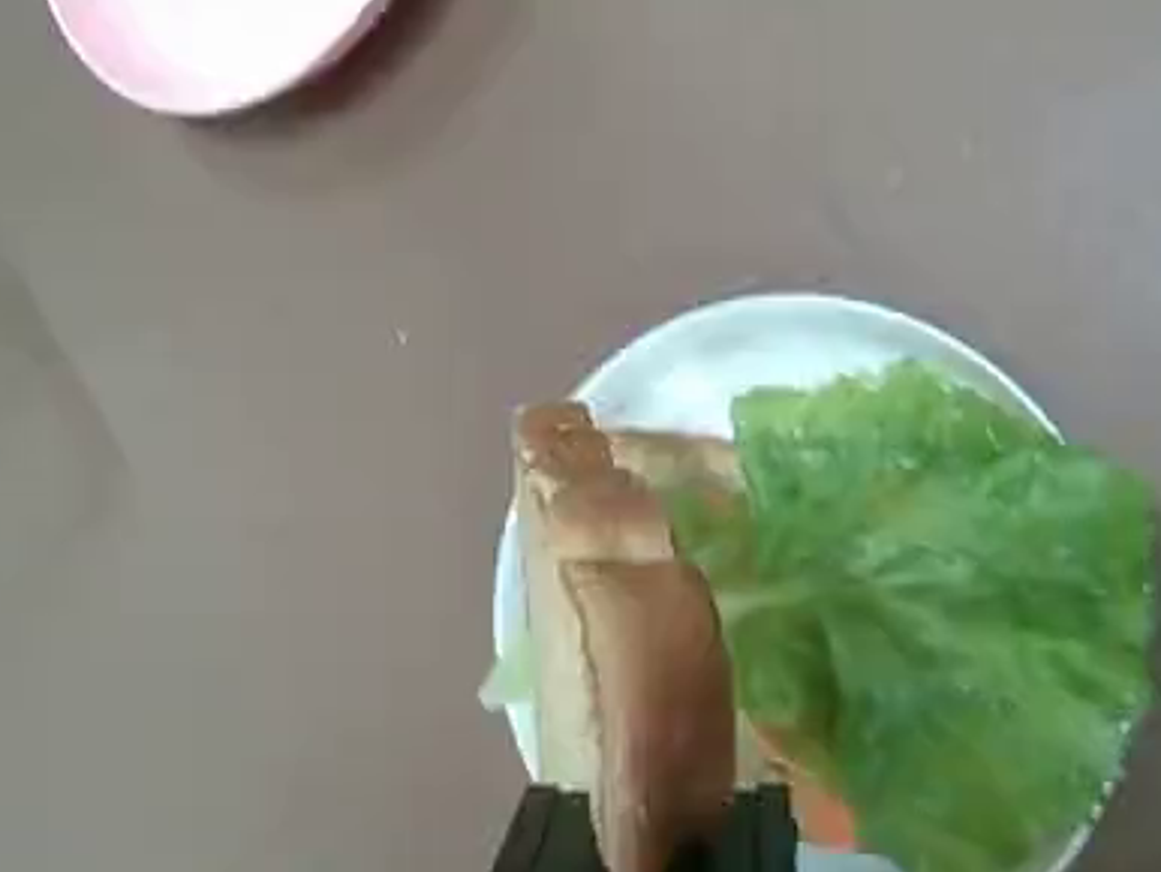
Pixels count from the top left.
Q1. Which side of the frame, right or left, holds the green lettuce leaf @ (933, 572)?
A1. Right.

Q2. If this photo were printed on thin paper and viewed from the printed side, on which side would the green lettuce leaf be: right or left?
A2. Right.

